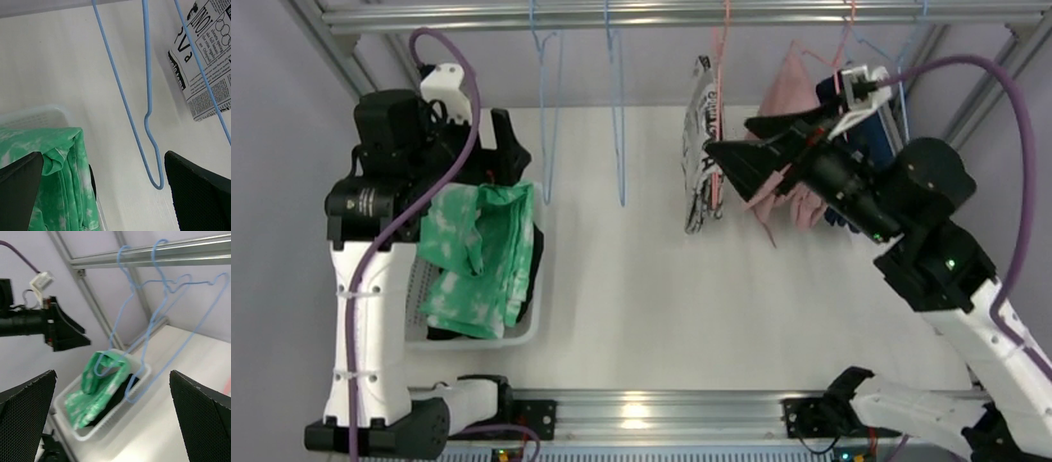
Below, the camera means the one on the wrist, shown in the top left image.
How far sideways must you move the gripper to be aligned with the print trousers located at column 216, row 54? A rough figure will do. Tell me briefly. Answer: About 9 inches right, I think.
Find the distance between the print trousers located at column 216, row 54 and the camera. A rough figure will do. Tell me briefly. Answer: The print trousers located at column 216, row 54 sits about 17 inches away.
